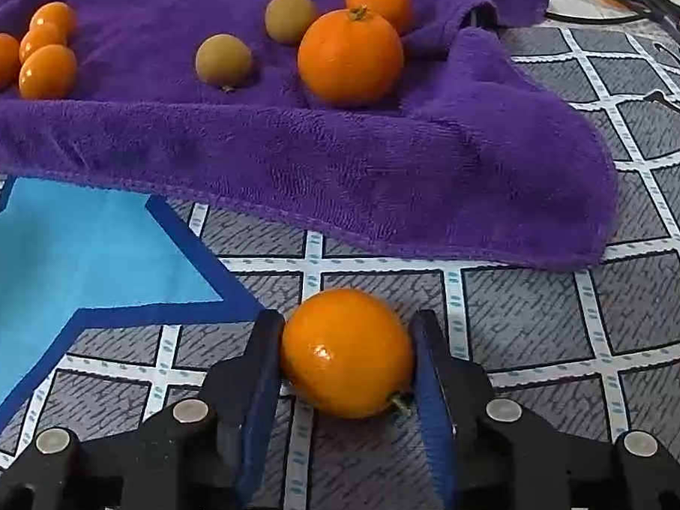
For the purple towel and the orange at (343, 346), whose distance to the camera is larger?

The purple towel

Measure the width of the orange at (343, 346) from the image.

2.9 cm

